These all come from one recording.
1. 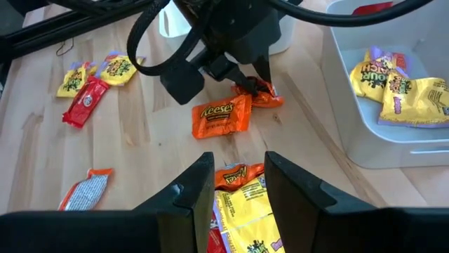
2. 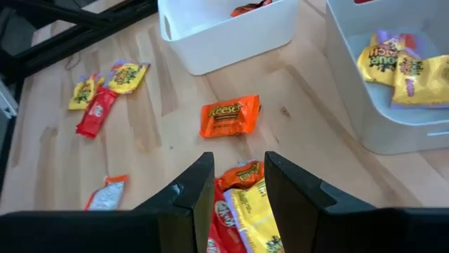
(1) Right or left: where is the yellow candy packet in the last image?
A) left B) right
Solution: A
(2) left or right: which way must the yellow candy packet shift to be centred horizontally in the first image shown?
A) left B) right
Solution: A
